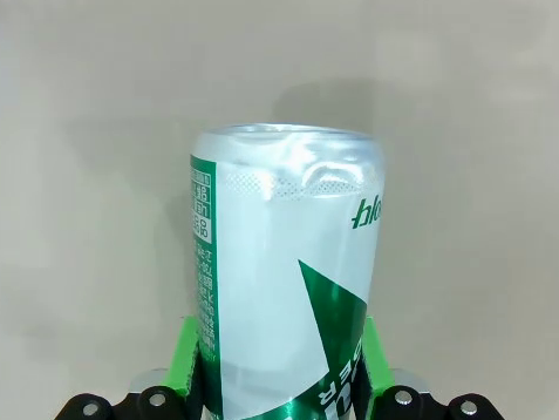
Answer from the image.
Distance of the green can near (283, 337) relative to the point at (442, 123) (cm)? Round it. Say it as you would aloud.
Twelve centimetres

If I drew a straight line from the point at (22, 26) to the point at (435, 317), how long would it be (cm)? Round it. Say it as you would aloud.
Twenty-four centimetres

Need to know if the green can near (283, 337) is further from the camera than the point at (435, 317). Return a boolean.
False

